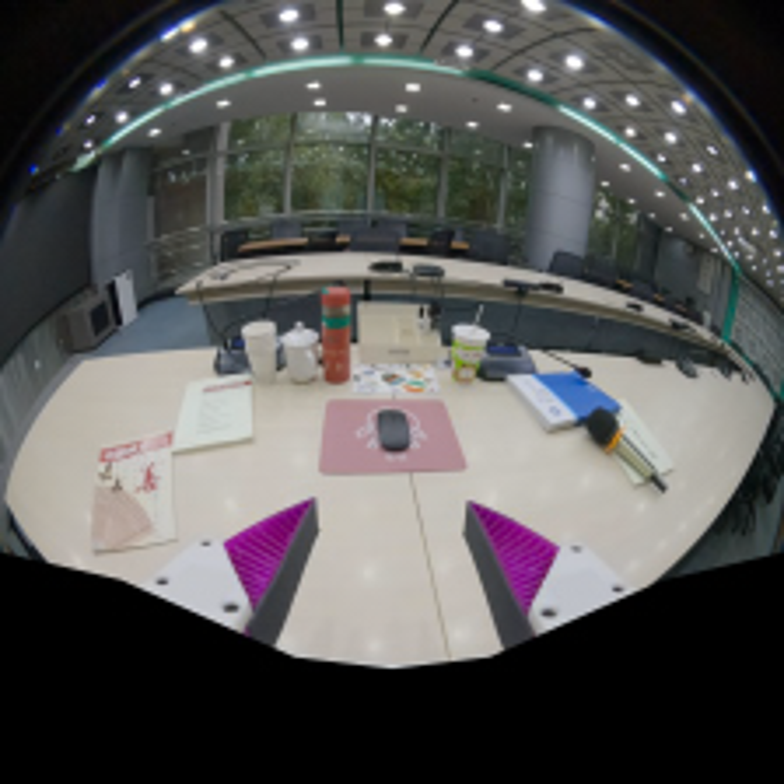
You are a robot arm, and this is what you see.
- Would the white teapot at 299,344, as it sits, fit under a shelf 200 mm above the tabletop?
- Yes
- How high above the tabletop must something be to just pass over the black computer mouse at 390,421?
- 16 mm
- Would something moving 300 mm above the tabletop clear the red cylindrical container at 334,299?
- Yes
